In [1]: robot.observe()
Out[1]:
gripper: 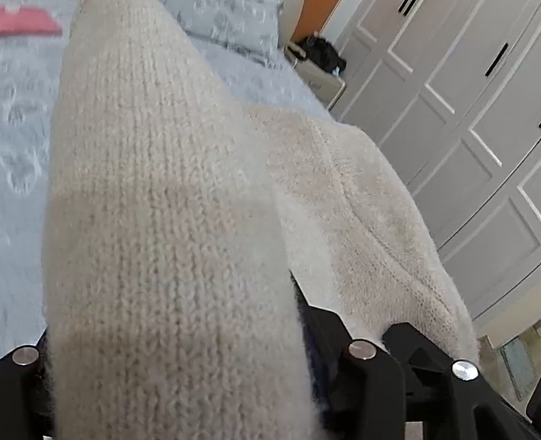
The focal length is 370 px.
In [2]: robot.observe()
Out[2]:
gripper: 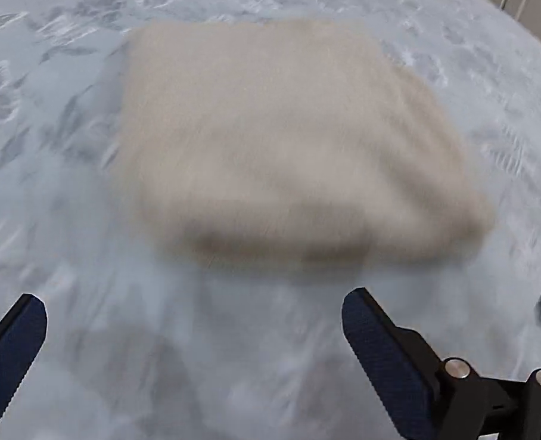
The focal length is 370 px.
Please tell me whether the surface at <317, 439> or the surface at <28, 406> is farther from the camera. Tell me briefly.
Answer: The surface at <317, 439>, by depth.
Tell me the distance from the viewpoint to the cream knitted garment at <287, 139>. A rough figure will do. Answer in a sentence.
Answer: Its depth is about 0.2 m.
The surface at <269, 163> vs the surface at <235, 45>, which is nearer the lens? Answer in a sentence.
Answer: The surface at <269, 163> is closer to the camera.
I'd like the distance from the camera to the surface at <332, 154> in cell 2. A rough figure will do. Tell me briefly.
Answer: Around 0.2 m.
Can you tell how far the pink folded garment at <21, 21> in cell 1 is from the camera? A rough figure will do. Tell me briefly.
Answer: Depth: 0.8 m.
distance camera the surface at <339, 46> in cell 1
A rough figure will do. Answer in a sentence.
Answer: Its depth is about 2.5 m.
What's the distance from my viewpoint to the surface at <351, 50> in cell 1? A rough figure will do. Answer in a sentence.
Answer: The depth is 2.4 m.
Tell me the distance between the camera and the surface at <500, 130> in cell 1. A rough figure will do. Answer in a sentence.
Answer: The depth is 1.5 m.
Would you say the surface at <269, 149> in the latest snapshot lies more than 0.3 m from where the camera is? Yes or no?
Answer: No
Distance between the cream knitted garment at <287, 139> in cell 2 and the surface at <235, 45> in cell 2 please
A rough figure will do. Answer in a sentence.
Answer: They're about 0.1 m apart.
